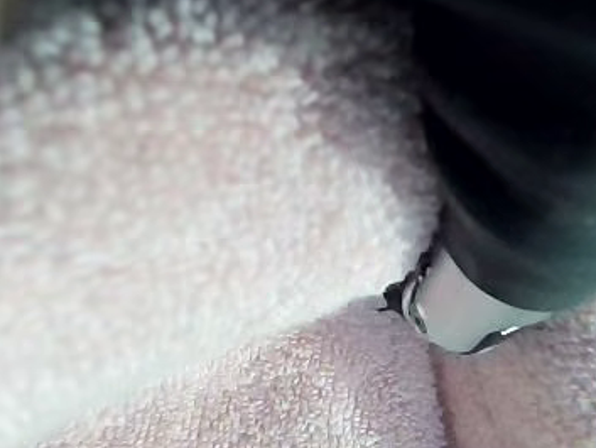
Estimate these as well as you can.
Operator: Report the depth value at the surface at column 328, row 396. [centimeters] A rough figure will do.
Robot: 10 cm.
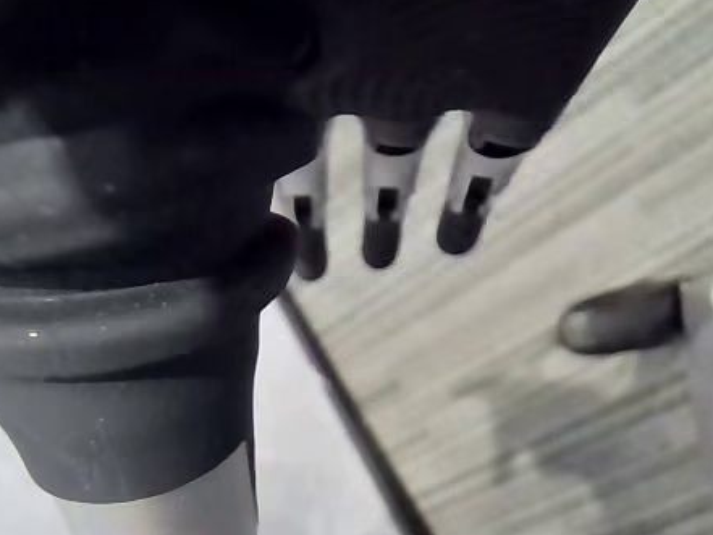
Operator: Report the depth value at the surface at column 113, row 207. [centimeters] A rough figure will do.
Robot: 4 cm.
